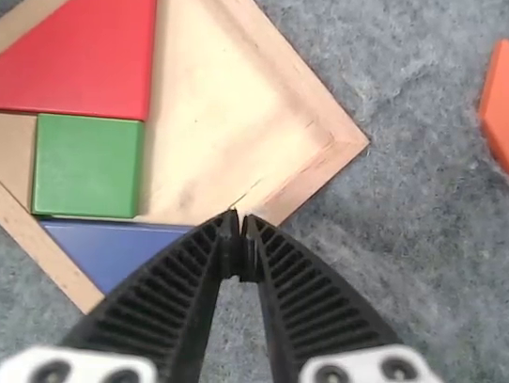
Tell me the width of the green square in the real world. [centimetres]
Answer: 3.7cm.
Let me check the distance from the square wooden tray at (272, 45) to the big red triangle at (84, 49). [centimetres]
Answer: 7.1cm.
